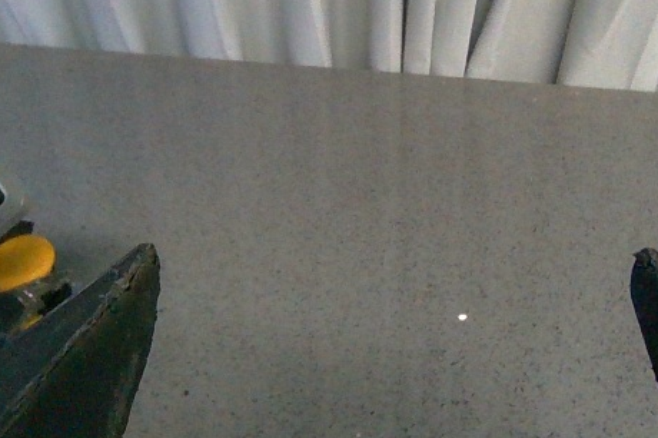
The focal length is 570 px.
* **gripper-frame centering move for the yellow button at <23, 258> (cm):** 19.9 to the left, then 15.7 down
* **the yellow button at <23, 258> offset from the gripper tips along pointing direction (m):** 0.173
